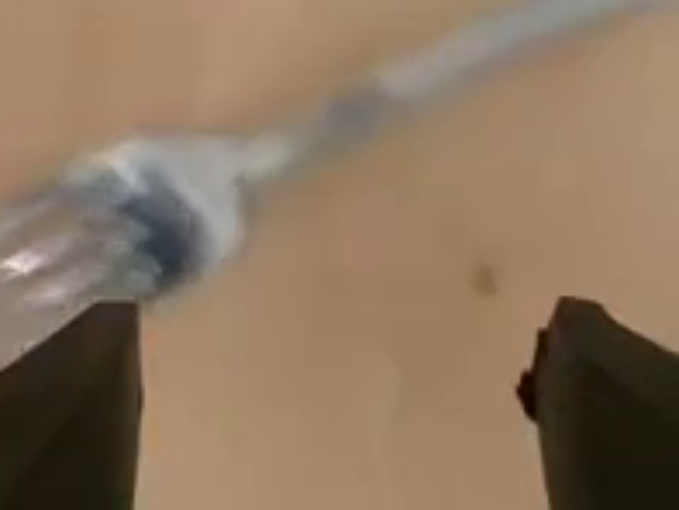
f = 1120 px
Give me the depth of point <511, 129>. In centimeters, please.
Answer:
19 cm.
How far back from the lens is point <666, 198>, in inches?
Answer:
8 in.
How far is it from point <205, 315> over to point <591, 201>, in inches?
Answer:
3 in.
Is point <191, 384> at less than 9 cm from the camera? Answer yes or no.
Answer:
No.
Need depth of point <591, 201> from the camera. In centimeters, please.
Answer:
19 cm.
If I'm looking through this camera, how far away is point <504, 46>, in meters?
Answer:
0.19 m.
